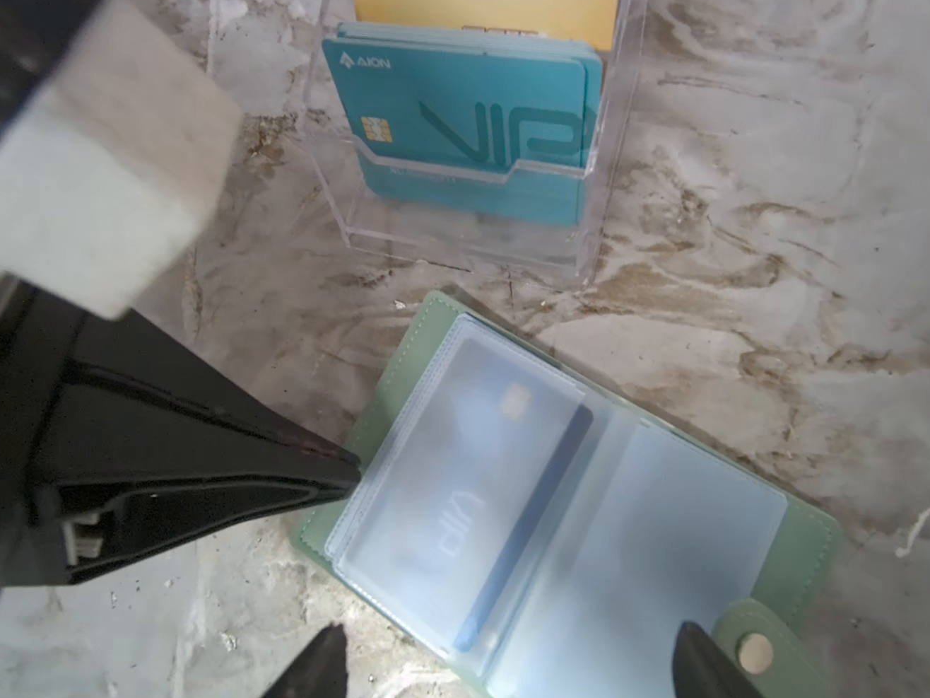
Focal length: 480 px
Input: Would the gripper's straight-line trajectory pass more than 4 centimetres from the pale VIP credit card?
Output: Nope.
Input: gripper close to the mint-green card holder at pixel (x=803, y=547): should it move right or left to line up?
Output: Right.
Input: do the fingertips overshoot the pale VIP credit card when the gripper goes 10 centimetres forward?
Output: Yep.
